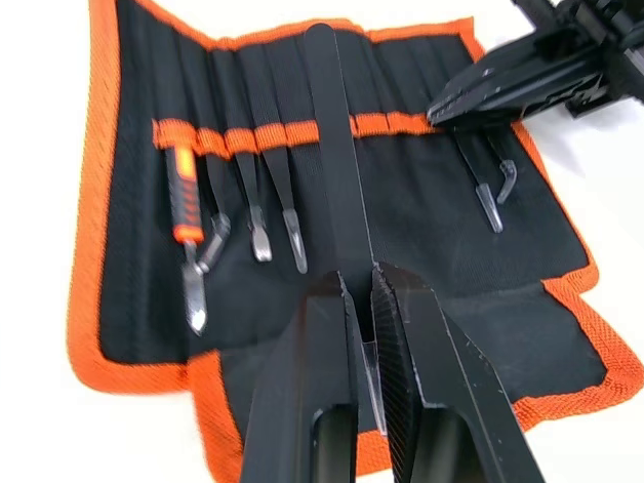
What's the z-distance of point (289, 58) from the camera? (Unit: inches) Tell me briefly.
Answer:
The depth is 7.9 in.
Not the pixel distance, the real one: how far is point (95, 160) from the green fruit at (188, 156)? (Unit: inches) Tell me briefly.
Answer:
I can't see the green fruit here.
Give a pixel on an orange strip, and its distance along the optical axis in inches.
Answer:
(304, 129), 7.3 in
